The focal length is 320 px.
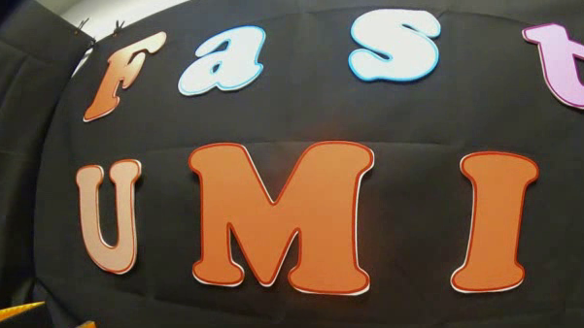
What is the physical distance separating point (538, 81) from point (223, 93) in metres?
0.65

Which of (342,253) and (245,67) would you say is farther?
(245,67)

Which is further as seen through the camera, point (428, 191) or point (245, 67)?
point (245, 67)

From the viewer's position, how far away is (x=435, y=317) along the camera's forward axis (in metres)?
0.45

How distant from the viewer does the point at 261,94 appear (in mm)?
621

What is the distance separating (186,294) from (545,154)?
794mm

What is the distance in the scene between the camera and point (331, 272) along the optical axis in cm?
50.6

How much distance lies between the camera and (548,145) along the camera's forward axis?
1.481 ft

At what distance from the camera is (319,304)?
1.681ft

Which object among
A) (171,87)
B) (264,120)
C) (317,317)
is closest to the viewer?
(317,317)

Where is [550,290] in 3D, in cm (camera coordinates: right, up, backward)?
(48.8, -25.7, -39.8)

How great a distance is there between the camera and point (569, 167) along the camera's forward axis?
43.2cm

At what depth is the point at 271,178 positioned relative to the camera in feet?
1.84

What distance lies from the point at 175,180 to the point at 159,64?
1.231 feet

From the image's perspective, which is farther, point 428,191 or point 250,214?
point 250,214

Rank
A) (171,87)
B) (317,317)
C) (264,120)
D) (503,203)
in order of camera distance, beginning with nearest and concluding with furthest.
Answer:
(503,203) < (317,317) < (264,120) < (171,87)

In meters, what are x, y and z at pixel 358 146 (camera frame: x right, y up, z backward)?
(0.111, 0.036, -0.529)

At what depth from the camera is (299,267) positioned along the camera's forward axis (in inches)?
20.54

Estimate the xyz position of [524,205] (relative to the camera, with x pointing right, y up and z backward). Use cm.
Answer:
(40.7, -6.5, -44.0)

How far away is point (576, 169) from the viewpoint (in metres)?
0.43

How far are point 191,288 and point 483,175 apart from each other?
2.027ft

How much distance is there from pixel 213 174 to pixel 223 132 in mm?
95

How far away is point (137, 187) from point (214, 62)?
35.2 cm
